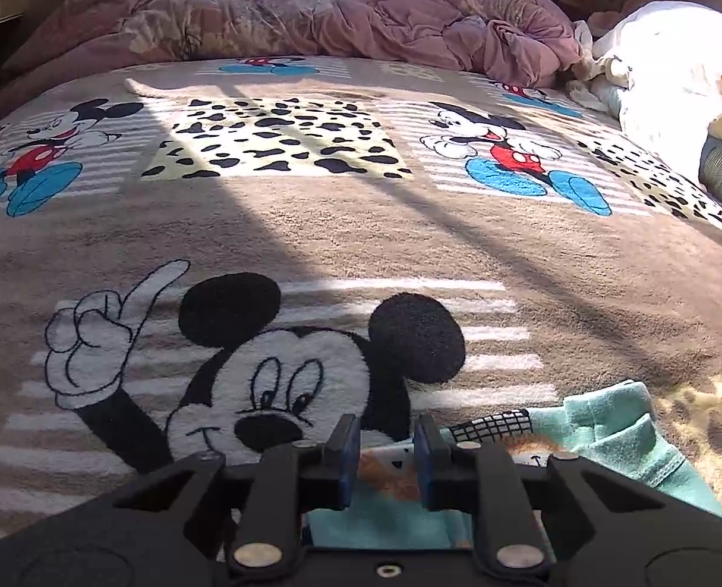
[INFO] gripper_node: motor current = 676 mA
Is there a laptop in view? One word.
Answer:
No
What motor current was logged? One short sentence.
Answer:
The logged motor current was 676 mA.
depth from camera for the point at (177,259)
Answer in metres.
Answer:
around 0.283 metres
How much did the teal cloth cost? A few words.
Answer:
Can't tell from the photo.
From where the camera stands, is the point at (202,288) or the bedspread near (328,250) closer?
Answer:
the point at (202,288)
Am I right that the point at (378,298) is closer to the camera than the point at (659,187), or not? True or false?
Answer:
true
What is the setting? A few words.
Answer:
On a sunlit bed.
